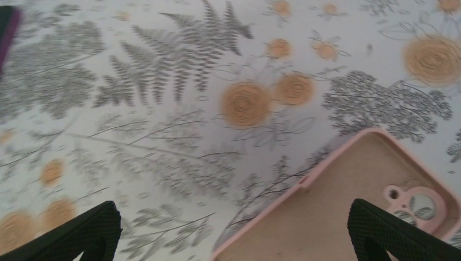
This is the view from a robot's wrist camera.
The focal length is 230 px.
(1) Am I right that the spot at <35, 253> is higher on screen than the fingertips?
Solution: no
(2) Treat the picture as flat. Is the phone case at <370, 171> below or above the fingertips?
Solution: above
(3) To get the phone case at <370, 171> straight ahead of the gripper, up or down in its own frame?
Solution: down
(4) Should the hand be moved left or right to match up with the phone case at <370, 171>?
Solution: right
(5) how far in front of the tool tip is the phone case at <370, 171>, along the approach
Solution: 64 millimetres
